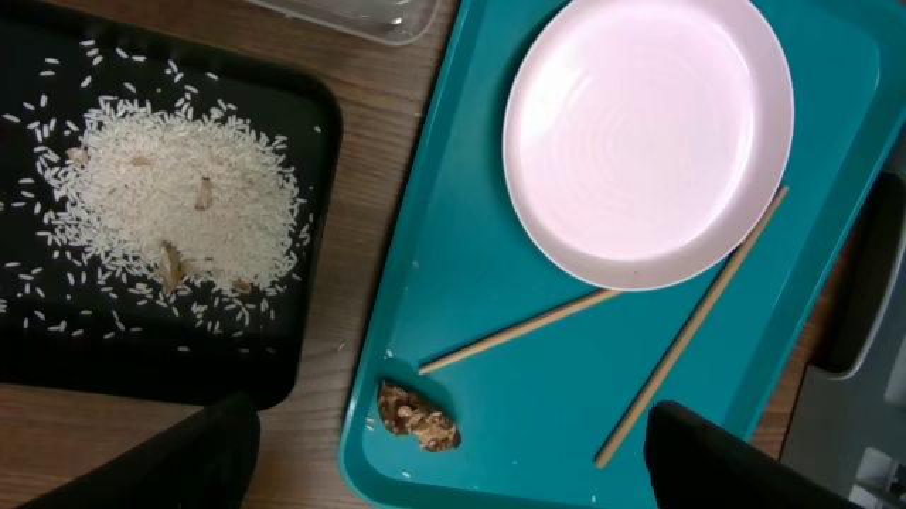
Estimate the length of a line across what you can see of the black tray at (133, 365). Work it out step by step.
Physical size: about 20.4 cm
Edge pixels: (131, 396), (174, 40)
Size in the image = sqrt((174 - 131)^2 + (396 - 40)^2) = 359 px
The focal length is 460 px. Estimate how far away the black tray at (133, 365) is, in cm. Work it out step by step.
Depth = focal length * physical size / size in the image = 460 * 20.4 / 359 = 26.1 cm
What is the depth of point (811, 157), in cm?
31.6
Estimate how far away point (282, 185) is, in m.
0.264
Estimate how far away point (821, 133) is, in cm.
31.2
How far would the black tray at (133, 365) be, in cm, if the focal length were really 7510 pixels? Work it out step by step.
Depth = focal length * physical size / size in the image = 7510 * 20.4 / 359 = 426.8 cm
